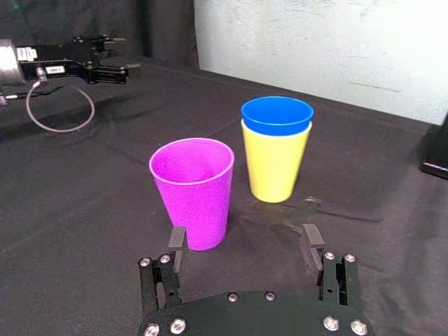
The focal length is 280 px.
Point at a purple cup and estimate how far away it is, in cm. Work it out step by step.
Position in the image: (192, 169)
Endpoints: (182, 139), (223, 238)
Apparent size = √((223 - 182)² + (238 - 139)²) = 107 px
Actual size ≈ 9.3 cm
Distance = focal length × actual size / apparent size = 280 × 9.3 / 107 = 24.3 cm
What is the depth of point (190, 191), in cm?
18.6
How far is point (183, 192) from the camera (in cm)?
18.6
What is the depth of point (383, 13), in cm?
60.4
